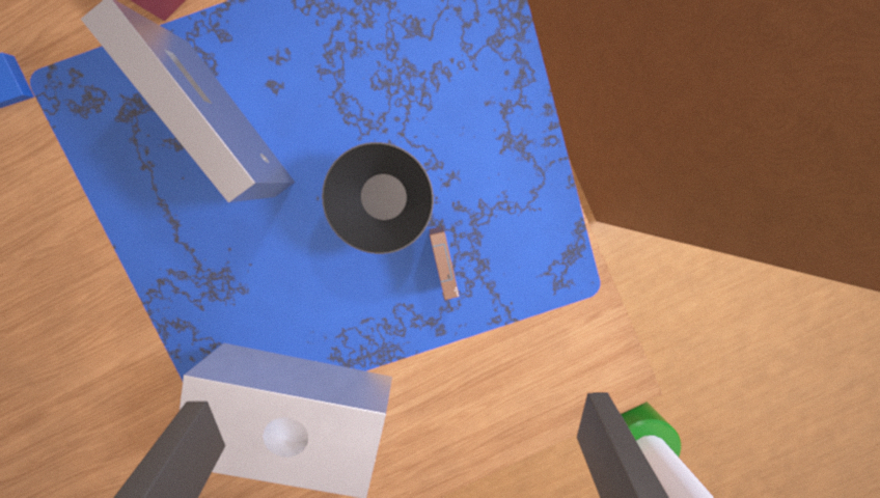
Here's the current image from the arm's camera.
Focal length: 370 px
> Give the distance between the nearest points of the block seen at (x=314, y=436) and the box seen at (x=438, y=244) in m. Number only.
0.132
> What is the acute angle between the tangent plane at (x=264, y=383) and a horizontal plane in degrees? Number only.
90
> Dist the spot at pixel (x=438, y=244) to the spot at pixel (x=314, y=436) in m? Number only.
0.242
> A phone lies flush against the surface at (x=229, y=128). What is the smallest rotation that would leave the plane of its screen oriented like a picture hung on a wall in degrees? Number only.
0
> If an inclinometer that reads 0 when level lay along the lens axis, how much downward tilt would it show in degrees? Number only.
79
